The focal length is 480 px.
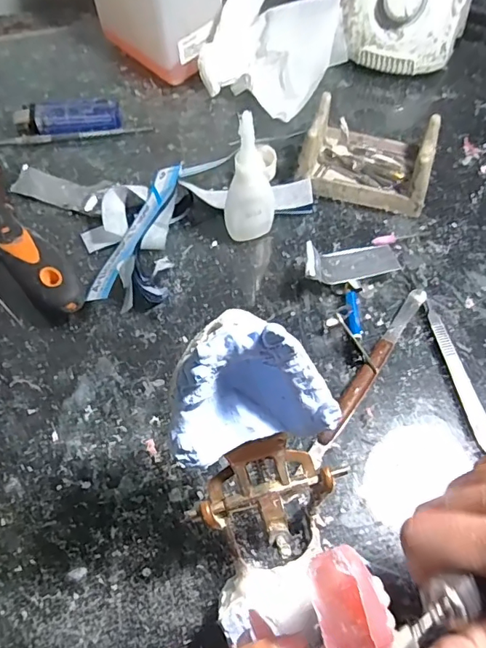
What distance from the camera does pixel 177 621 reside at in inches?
9.23

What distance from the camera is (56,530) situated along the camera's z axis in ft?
0.856

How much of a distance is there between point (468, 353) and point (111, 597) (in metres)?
0.267

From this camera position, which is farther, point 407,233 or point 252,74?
point 252,74

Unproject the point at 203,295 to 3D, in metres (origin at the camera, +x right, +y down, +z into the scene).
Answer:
(-0.026, -0.016, 0.346)

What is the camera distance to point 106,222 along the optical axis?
0.361m

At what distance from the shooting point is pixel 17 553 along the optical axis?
255mm

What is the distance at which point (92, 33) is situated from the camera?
503 mm

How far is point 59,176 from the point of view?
410 mm

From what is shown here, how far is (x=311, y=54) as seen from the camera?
45.4 cm

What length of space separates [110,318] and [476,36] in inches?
17.19

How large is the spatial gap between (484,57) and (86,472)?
49.3 centimetres

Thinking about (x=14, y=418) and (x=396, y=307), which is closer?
(x=14, y=418)

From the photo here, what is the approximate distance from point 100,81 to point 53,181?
0.396ft

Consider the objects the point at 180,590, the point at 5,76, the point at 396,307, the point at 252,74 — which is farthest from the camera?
the point at 5,76

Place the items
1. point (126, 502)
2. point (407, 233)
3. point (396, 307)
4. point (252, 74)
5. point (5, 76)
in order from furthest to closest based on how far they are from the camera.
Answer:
point (5, 76)
point (252, 74)
point (407, 233)
point (396, 307)
point (126, 502)

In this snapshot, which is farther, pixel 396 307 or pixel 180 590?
pixel 396 307

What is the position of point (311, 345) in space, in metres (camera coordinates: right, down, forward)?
(0.047, 0.017, 0.326)

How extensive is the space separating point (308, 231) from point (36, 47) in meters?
0.313

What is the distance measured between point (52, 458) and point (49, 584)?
71 millimetres

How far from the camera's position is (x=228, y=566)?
0.246m

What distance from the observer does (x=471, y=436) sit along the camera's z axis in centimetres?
28.3

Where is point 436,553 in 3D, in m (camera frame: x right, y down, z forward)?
(0.062, 0.073, 0.140)
